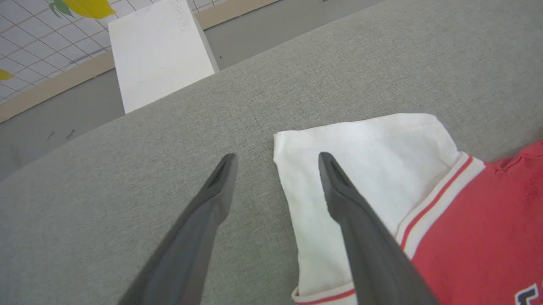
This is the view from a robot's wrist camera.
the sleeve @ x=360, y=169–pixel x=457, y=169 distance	7.3cm.
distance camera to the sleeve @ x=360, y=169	15.9cm.
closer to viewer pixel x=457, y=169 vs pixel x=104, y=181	Pixel x=457, y=169.
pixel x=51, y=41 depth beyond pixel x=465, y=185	34.4cm.
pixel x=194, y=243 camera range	6.3cm.
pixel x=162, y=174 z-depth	18.1cm.
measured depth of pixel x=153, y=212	17.0cm.
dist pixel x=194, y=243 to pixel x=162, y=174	13.8cm.
